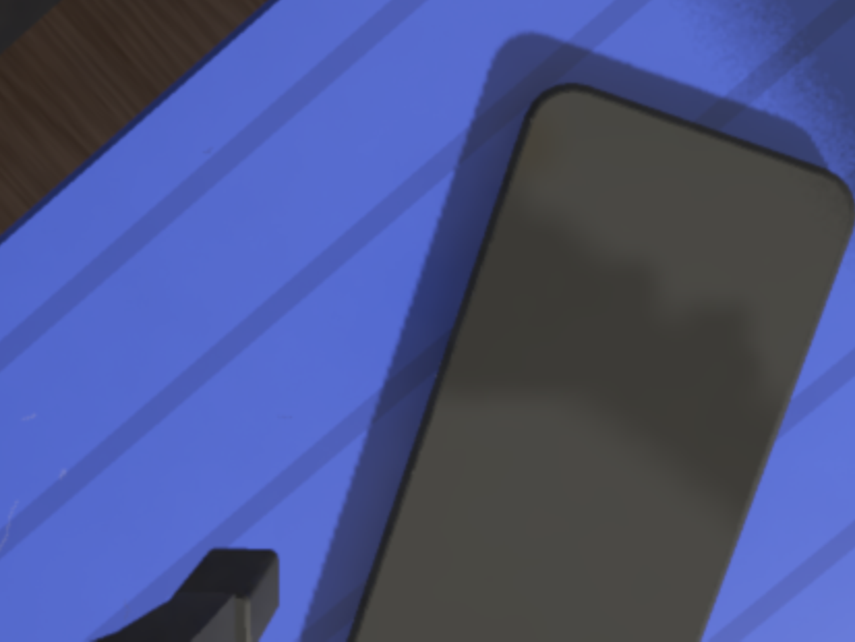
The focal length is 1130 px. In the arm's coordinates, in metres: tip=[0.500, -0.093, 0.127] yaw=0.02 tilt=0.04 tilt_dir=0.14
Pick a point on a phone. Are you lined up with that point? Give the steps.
Phone: at (607, 382)
Spot straight below the gripper: (575, 444)
Gap right in the picture ~ 0.006 m
Gap up in the picture ~ 0.013 m
Picture right, in the arm's axes = (cos(yaw), sin(yaw)) = (cos(0.02), sin(0.02)) = (1.000, 0.020)
Picture up, in the arm's axes = (-sin(yaw), cos(yaw)) = (-0.020, 1.000)
Move = gap right * picture right + gap up * picture up = 0.006 * (1.000, 0.020) + 0.013 * (-0.020, 1.000) = (0.006, 0.013) m
Goal = tip + move = (0.500, -0.093) + (0.006, 0.013) = (0.506, -0.080) m
Distance to move = sqrt(0.006**2 + 0.013**2) = 0.014 m
Lined up (within 0.02 m)? 0.014 < 0.02, so yes
